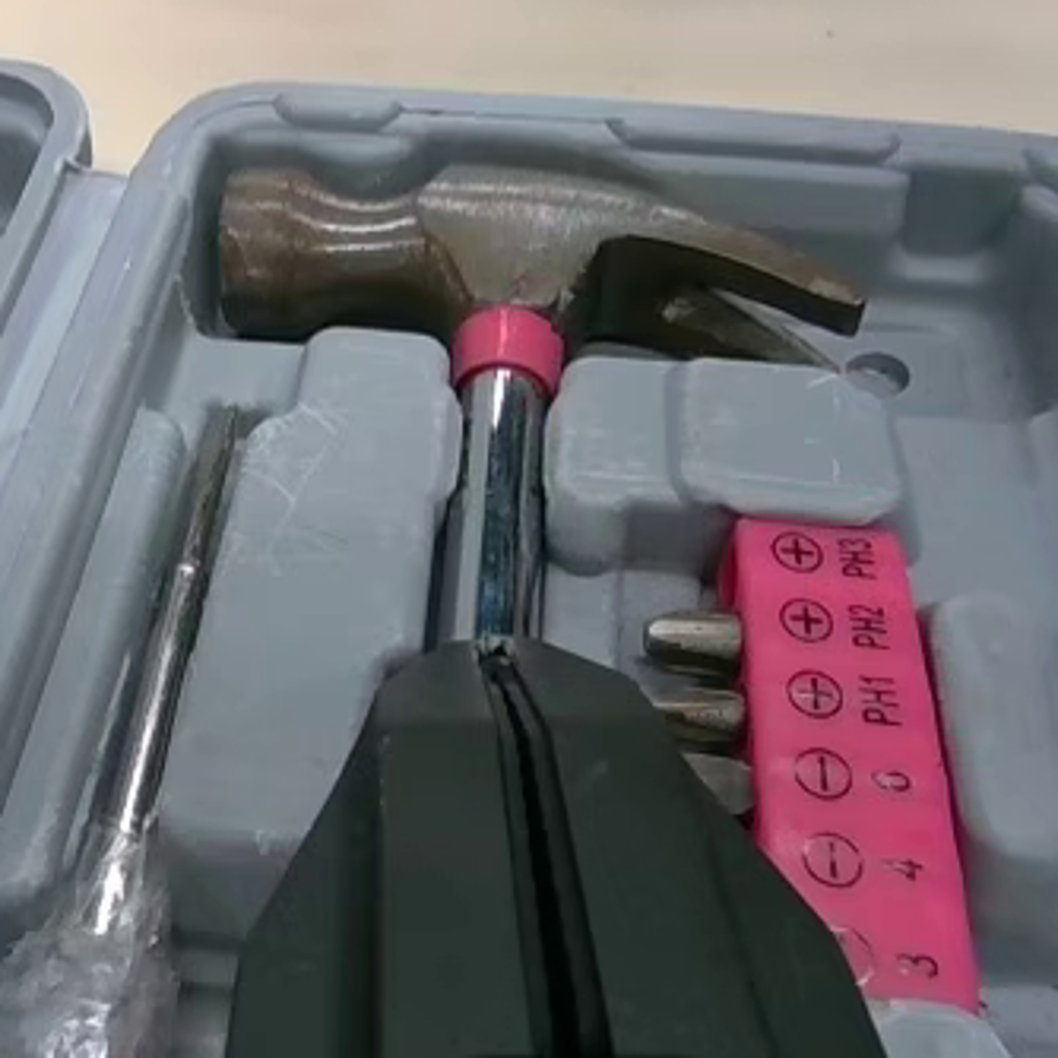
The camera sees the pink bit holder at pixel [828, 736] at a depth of 4.1 inches.
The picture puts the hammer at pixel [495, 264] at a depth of 5.5 inches.
